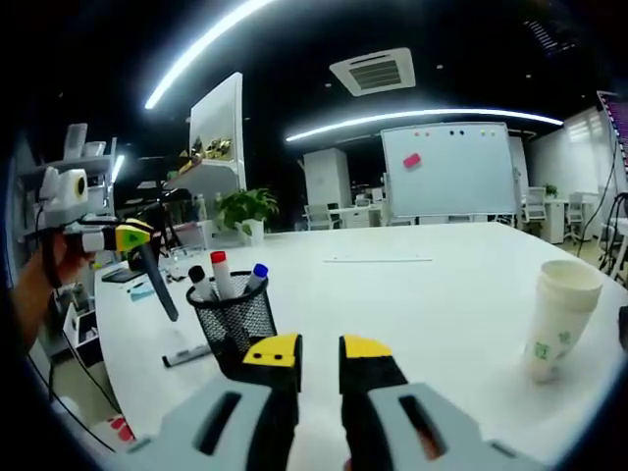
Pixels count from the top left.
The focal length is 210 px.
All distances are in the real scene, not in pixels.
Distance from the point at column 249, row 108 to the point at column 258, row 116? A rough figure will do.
Estimated: 1 foot.

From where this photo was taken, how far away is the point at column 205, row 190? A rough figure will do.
The point at column 205, row 190 sits about 5 feet away.

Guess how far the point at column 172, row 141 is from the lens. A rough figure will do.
About 10 feet from the camera.

